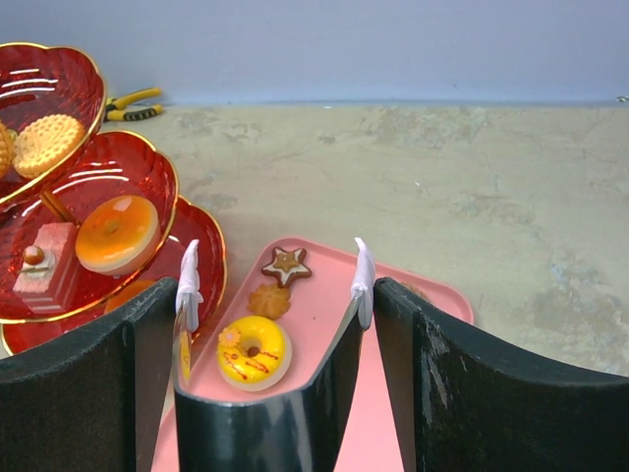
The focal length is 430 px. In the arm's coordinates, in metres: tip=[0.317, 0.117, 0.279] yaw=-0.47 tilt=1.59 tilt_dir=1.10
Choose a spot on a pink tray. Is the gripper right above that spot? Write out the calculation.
Pink tray: pixel (320, 297)
Spot straight below the gripper: (329, 462)
Error right in the picture ≈ 0.002 m
Error up in the picture ≈ 0.150 m
Picture right, in the arm's axes = (cos(yaw), sin(yaw)) = (cos(-0.47), sin(-0.47)) = (0.892, -0.453)
Picture up, in the arm's axes = (-sin(yaw), cos(yaw)) = (0.453, 0.892)
Move = error right · picture right + error up · picture up = 0.002 · (0.892, -0.453) + 0.150 · (0.453, 0.892) = (0.070, 0.133) m
Goal = tip + move = (0.317, 0.117) + (0.070, 0.133) = (0.387, 0.250) m
Distance to move = √(0.070² + 0.133²) = 0.150 m
Lined up (within 0.02 m)? 0.150 ≥ 0.02, so no
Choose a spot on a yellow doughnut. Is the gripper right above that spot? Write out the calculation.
Yellow doughnut: pixel (254, 349)
Spot straight below the gripper: (329, 462)
Error right in the picture ≈ -0.062 m
Error up in the picture ≈ 0.093 m
Picture right, in the arm's axes = (cos(yaw), sin(yaw)) = (cos(-0.47), sin(-0.47)) = (0.892, -0.453)
Picture up, in the arm's axes = (-sin(yaw), cos(yaw)) = (0.453, 0.892)
Move = error right · picture right + error up · picture up = -0.062 · (0.892, -0.453) + 0.093 · (0.453, 0.892) = (-0.013, 0.111) m
Goal = tip + move = (0.317, 0.117) + (-0.013, 0.111) = (0.304, 0.228) m
Distance to move = √((-0.013)² + 0.111²) = 0.112 m
Lined up (within 0.02 m)? 0.112 ≥ 0.02, so no
